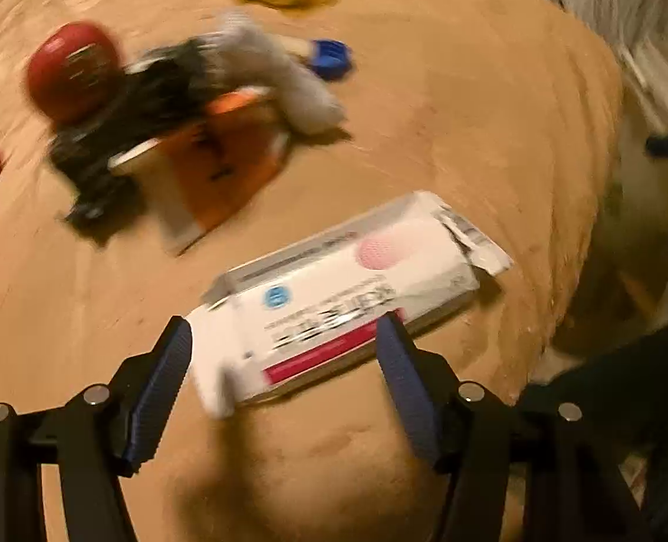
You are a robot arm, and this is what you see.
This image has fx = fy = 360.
Query: What's the range from the camera to the bed at (459,111)?
Result: around 19.0 cm
Query: What's the range from the camera to point (481,409)?
Result: around 7.1 cm
Query: What's the range from the camera to point (357,114)?
Result: around 18.5 cm
Query: What's the range from the camera to point (220,203)?
Result: around 15.8 cm
Query: What's the range from the camera to point (168,124)?
Result: around 13.1 cm
